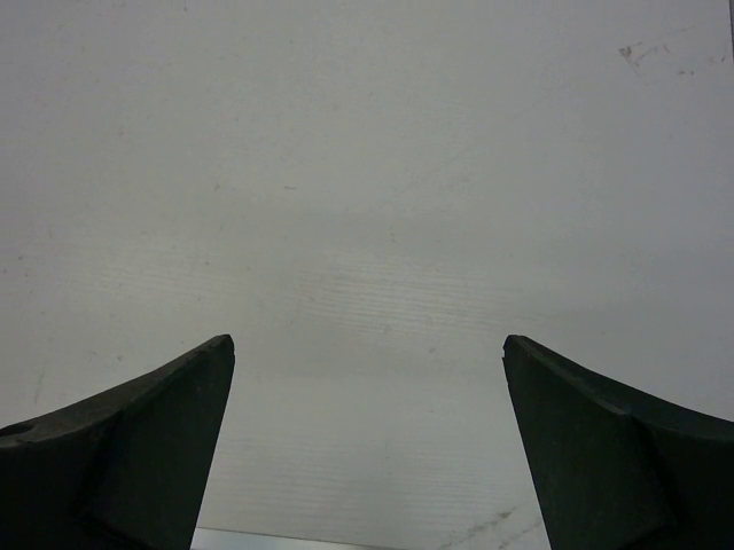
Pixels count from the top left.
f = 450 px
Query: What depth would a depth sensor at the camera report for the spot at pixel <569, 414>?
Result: 0.101m.
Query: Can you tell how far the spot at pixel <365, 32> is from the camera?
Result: 0.422m.
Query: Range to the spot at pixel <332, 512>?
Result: 0.331m.
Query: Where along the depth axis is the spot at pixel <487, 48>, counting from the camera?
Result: 0.422m.
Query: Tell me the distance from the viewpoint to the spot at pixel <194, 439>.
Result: 0.116m.
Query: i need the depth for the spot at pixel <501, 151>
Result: 0.396m.
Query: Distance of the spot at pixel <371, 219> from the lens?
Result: 0.379m.
